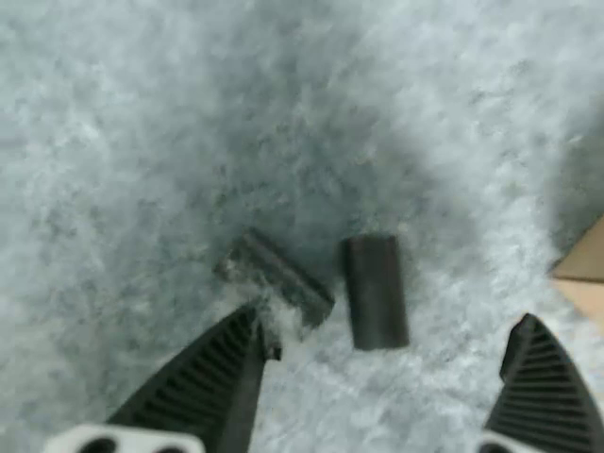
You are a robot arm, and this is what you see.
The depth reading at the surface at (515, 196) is 13.7 centimetres.
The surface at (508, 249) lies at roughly 13.7 centimetres from the camera.
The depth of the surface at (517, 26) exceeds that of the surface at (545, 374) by 3.8 centimetres.
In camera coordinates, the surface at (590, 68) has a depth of 13.6 centimetres.
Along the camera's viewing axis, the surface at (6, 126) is 12.3 centimetres out.
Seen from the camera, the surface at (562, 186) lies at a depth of 13.8 centimetres.
